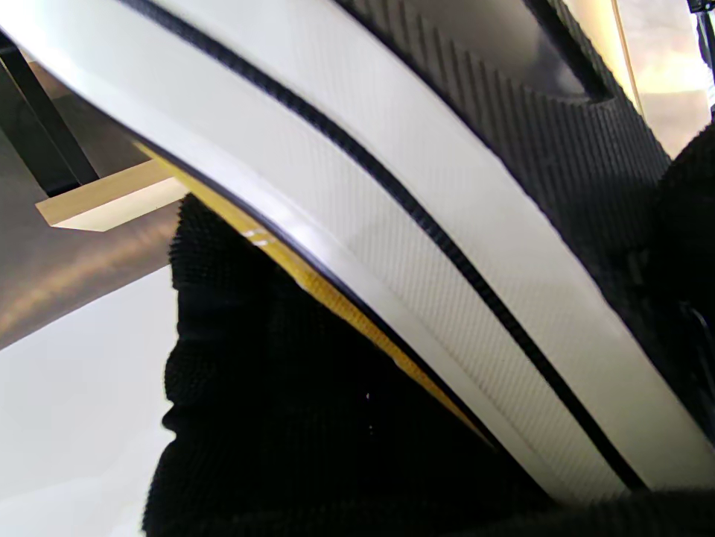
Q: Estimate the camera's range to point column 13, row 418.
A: 39.4 centimeters
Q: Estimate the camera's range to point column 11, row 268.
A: 40.0 centimeters
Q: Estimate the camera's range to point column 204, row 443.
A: 8.6 centimeters
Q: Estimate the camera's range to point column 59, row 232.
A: 41.4 centimeters
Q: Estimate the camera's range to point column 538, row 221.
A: 6.0 centimeters
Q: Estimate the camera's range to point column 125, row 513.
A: 42.9 centimeters
